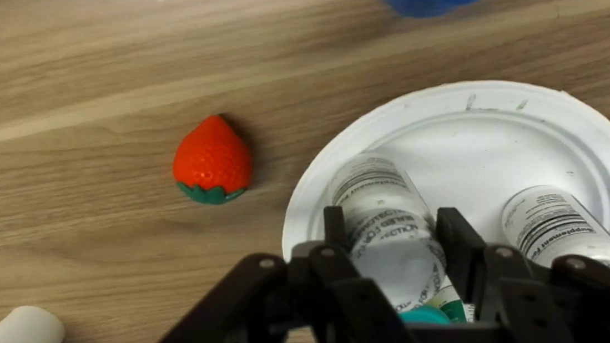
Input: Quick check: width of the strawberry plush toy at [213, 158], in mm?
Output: 43 millimeters.
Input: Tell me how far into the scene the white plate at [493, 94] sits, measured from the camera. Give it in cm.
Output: 20.5 centimeters.
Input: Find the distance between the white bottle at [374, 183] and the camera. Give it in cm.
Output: 18.4 centimeters.
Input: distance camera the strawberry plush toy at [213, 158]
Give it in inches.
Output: 8.4 inches.
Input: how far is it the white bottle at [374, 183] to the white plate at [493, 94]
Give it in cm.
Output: 8.0 centimeters.
